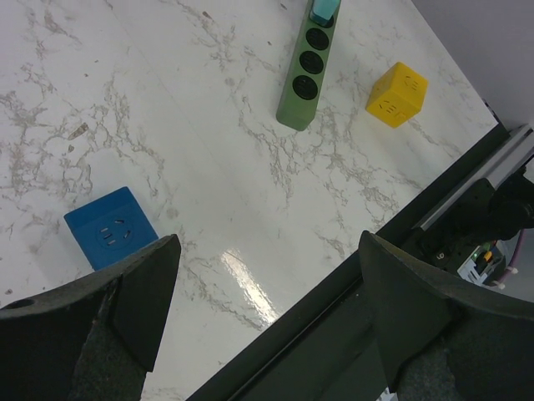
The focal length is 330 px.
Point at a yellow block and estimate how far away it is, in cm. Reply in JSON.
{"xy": [397, 93], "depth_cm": 45.6}
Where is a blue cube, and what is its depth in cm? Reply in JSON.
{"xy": [110, 227], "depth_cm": 28.7}
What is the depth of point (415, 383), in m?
0.09
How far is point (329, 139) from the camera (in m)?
0.47
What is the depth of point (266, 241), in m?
0.40
